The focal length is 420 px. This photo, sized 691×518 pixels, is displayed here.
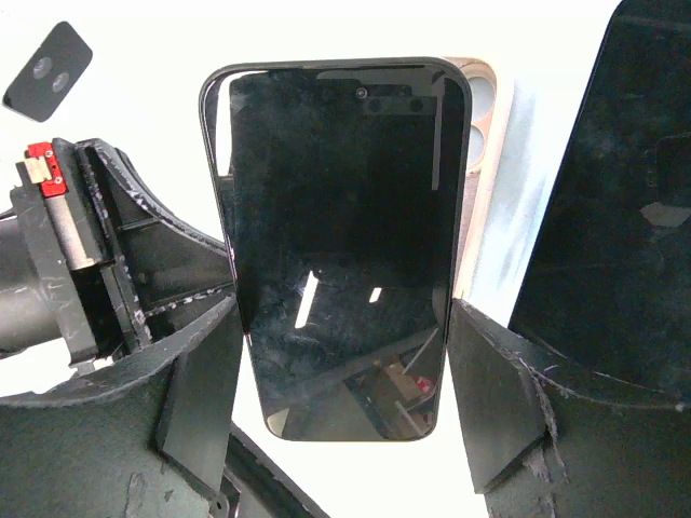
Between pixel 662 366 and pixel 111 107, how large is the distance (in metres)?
0.386

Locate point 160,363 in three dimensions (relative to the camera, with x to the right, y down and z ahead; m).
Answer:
(-0.041, 0.022, 0.090)

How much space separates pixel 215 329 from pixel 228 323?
1.2cm

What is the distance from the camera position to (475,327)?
11.6 cm

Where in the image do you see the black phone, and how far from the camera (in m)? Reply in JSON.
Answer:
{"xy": [340, 248], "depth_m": 0.127}

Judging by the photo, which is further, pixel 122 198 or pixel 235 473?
pixel 235 473

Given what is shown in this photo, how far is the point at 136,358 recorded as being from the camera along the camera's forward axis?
0.094 m

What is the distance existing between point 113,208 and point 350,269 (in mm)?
117

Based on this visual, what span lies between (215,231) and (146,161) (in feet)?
0.307

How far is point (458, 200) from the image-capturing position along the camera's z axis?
119mm

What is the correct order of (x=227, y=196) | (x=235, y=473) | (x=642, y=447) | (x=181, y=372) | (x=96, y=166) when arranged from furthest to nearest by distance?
1. (x=235, y=473)
2. (x=96, y=166)
3. (x=227, y=196)
4. (x=181, y=372)
5. (x=642, y=447)

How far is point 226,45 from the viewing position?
244 mm

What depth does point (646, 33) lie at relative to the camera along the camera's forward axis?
12.1 cm

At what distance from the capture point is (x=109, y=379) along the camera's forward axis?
8.1cm

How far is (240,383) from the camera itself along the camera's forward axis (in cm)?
29.1

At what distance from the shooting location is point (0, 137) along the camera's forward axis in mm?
422

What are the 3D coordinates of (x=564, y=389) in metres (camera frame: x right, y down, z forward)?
(0.037, 0.022, 0.073)

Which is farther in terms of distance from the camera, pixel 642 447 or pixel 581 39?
pixel 581 39
